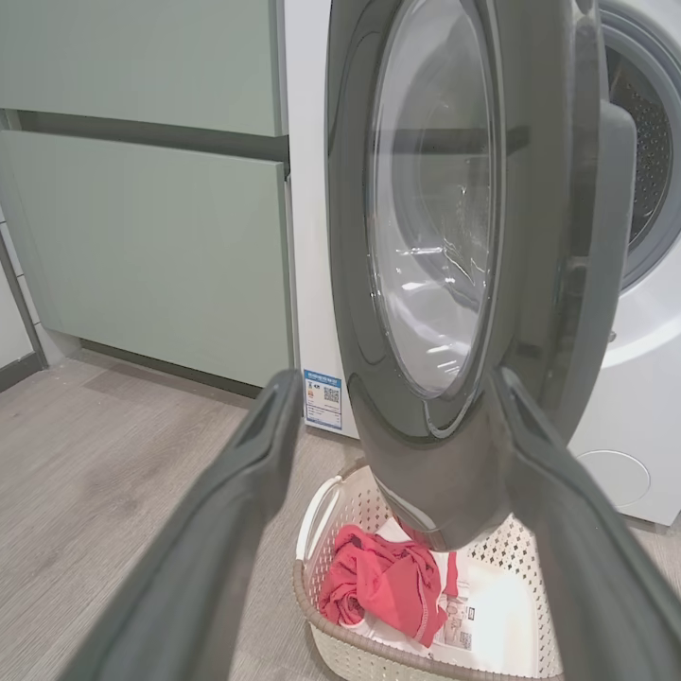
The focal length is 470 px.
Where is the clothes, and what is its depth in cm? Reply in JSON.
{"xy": [382, 587], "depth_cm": 46.5}
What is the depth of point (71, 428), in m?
0.82
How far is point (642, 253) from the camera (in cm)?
52.0
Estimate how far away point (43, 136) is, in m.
0.69
